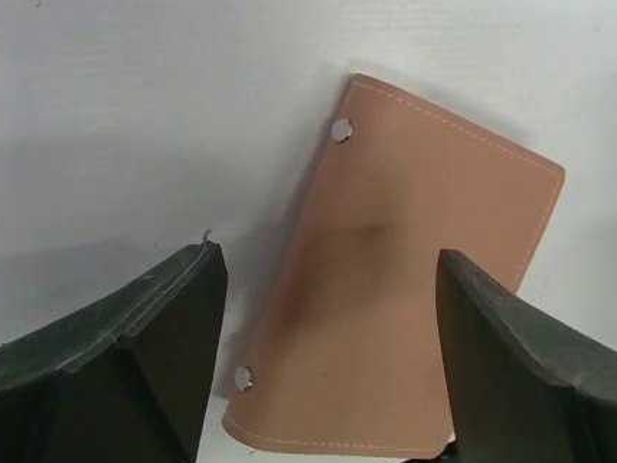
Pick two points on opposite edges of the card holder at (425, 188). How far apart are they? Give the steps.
Real size ≈ 10.4 cm
Edges: (330, 454), (462, 118)
Size in the image = sqrt((462 - 330)^2 + (454 - 118)^2) = 361 px
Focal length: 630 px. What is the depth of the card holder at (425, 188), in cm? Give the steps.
Depth = focal length * real size / size in the image = 630 * 10.4 / 361 = 18.1 cm
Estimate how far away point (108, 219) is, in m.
0.15
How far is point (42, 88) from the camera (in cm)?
13.7
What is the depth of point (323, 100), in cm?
17.1
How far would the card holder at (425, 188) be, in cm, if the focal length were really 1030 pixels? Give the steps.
Depth = focal length * real size / size in the image = 1030 * 10.4 / 361 = 29.7 cm
